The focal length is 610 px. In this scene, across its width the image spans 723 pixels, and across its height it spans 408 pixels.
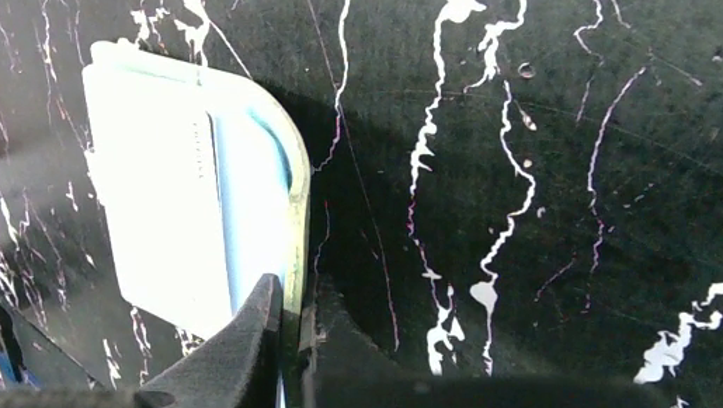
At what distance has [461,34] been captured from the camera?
5.11 inches

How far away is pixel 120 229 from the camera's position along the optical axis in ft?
0.823

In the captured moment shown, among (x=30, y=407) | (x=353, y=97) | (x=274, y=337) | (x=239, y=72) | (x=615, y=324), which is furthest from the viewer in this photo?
(x=239, y=72)

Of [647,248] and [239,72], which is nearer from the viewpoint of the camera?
[647,248]

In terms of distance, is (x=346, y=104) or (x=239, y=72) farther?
(x=239, y=72)

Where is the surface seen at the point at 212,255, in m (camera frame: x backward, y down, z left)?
(-0.211, 0.018, 0.052)

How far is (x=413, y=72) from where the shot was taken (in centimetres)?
14.0

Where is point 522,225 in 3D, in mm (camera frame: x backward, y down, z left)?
(-137, 5, -36)

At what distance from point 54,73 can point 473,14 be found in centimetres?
19.7

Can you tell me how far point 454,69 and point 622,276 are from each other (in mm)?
56

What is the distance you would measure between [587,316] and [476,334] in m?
0.031

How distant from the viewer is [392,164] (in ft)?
0.504

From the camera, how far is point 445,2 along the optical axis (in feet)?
0.424

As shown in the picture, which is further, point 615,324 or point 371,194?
point 371,194

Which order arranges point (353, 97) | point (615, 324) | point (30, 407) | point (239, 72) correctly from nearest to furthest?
point (30, 407) → point (615, 324) → point (353, 97) → point (239, 72)

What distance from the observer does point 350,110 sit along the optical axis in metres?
0.156

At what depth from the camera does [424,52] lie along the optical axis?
13.7 cm

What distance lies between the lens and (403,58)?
0.140 m

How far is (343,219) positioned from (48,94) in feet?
0.547

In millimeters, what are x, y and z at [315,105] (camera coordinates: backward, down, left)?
(-163, -26, 13)

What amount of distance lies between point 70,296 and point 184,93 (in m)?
0.196

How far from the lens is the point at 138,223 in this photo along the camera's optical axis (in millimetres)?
240
